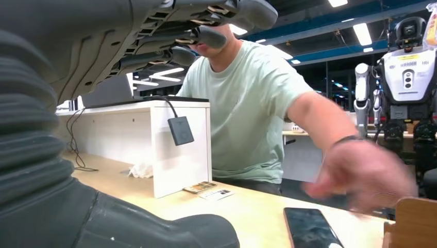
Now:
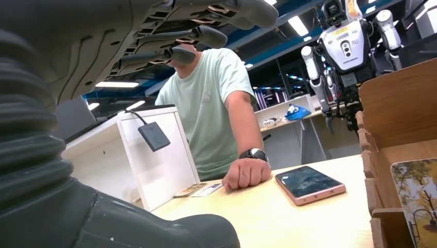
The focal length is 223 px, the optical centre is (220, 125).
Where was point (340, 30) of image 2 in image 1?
[409, 56]
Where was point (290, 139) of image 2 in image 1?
[314, 150]
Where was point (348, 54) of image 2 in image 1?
[408, 85]
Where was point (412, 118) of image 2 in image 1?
out of view
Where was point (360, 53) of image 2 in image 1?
[423, 89]
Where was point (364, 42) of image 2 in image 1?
[432, 76]
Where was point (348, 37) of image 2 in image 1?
[414, 67]
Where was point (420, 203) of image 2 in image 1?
out of view
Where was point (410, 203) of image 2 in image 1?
out of view
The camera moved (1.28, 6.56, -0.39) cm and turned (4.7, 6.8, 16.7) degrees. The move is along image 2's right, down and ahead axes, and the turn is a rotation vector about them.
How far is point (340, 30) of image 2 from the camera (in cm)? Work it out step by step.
In image 1: (409, 56)
Lens distortion: small
Corrected for the turn = (409, 56) rotated by (-4.7, -6.8, -16.7) degrees = (342, 38)
Parallax in y = 38 − 30 = 8 px, too small to triangulate
Estimated depth ≈ 182.2 cm
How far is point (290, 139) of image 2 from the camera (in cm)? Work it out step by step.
In image 1: (314, 150)
Lens distortion: small
Corrected for the turn = (314, 150) rotated by (-4.7, -6.8, -16.7) degrees = (291, 144)
Parallax in y = 144 − 139 = 5 px, too small to triangulate
Estimated depth ≈ 300.4 cm
